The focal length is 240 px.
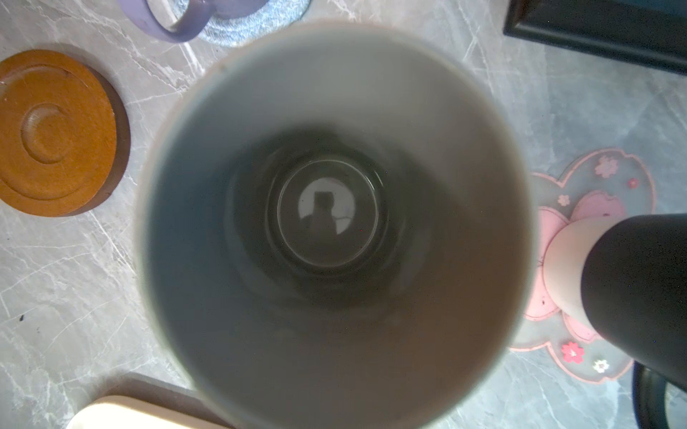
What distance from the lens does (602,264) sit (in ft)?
0.43

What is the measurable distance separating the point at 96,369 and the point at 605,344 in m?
0.38

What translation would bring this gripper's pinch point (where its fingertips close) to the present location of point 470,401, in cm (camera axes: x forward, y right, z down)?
(8.5, 10.2, 8.4)

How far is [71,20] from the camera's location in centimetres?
17.9

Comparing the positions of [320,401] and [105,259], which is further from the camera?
[105,259]

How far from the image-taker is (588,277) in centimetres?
13.8

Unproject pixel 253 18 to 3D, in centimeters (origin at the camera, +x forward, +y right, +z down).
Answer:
(16.9, -5.7, -12.4)

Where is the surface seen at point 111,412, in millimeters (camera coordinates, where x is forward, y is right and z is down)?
(181, -168, 145)

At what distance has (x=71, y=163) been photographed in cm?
17.4

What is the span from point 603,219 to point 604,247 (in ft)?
0.10

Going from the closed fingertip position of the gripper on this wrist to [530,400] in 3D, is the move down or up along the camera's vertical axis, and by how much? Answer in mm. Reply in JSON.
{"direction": "down", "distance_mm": 83}

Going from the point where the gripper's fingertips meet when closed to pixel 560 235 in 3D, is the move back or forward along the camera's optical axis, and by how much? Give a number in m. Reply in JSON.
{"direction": "forward", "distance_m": 0.072}

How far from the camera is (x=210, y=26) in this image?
0.17m

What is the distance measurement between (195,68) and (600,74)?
28.9 centimetres

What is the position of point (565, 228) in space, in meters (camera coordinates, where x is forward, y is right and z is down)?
(0.169, 0.162, 0.014)

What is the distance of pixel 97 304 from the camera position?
7.30 inches

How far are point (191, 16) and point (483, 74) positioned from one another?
194mm

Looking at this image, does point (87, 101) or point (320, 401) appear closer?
point (320, 401)

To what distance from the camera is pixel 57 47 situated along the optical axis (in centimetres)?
18.0

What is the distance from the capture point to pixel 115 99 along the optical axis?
6.87 inches

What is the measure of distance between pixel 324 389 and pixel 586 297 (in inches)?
6.44

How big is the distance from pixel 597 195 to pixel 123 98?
1.150 feet

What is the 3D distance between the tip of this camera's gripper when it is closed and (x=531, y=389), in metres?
0.18

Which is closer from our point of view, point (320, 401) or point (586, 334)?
point (320, 401)

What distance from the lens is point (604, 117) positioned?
0.557 feet
